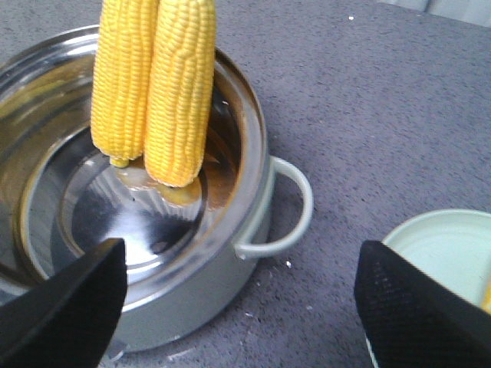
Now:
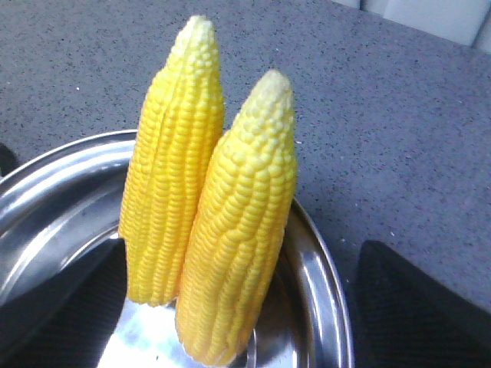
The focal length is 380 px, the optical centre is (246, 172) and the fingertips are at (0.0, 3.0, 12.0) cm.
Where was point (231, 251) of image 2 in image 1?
[181, 67]
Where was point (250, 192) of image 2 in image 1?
[188, 16]
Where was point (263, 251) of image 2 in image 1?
[201, 67]
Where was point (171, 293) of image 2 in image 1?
[139, 141]
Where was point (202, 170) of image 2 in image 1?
[153, 25]
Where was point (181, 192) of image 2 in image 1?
[140, 43]
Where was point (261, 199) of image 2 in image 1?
[195, 21]
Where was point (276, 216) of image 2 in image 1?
[207, 38]
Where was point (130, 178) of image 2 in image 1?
[102, 38]
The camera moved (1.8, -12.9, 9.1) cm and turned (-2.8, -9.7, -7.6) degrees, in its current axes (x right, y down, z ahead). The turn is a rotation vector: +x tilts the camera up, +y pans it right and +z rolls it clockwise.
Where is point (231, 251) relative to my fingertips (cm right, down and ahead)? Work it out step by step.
Match in image 1: (181, 67)
Lens distortion: small
Without the rotation = (181, 67) rotated by (2.8, 9.7, 7.6) degrees = (261, 45)
Parallax in y = 45 - 251 = -206 px
Pixels from centre = 45 - 172 = -127 px
Depth = (focal length · move down - pixels from centre · move ahead) / parallax = (380 · (-12.9) - (-127) · 9.1) / (-206) = (-4902 - (-1155.7)) / (-206) = -3746.3 / (-206) = 18.2 cm
Right of the camera = (x - centre x) · depth / focal length = (231 - 246) · 18.2 / 380 = -0.7 cm
Down from the camera = (y - centre y) · depth / focal length = (251 - 172) · 18.2 / 380 = 3.8 cm
From the fingertips = (right, down, depth) - fingertips = (-0.7, 3.8, 18.2) - (0.0, 3.0, 12.0) = (-0.7, 0.8, 6.2) cm
Is that point where the fingertips would close? no
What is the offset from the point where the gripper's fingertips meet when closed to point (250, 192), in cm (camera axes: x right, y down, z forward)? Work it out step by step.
Match in image 1: (188, 16)
Lens distortion: small
Without the rotation = (188, 16) rotated by (2.8, 9.7, 7.6) degrees = (275, -7)
Parallax in y = -7 - 192 = -199 px
Pixels from centre = -7 - 172 = -179 px
Depth = (focal length · move down - pixels from centre · move ahead) / parallax = (380 · (-12.9) - (-179) · 9.1) / (-199) = (-4902 - (-1628.9)) / (-199) = -3273.1 / (-199) = 16.4 cm
Right of the camera = (x - centre x) · depth / focal length = (250 - 246) · 16.4 / 380 = 0.2 cm
Down from the camera = (y - centre y) · depth / focal length = (192 - 172) · 16.4 / 380 = 0.9 cm
From the fingertips = (right, down, depth) - fingertips = (0.2, 0.9, 16.4) - (0.0, 3.0, 12.0) = (0.2, -2.1, 4.4) cm
Is that point where the fingertips would close? no
